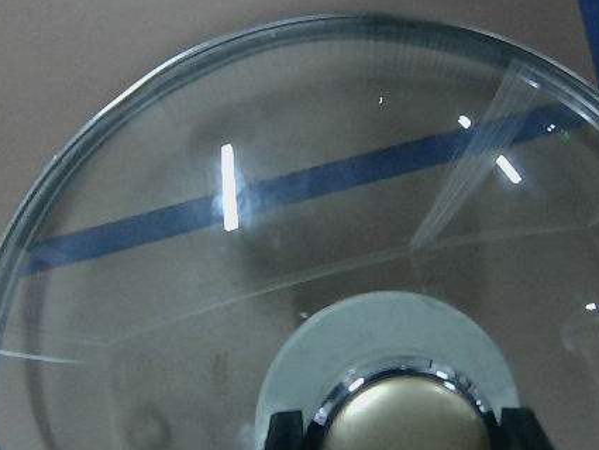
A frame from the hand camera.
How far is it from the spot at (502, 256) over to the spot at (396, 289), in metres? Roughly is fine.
They're about 0.04m apart.

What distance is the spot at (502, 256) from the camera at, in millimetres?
I'd say 220mm.

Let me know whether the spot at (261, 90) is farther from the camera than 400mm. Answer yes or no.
no

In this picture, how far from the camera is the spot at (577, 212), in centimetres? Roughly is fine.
Depth: 22cm.

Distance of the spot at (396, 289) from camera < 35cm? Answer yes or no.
yes

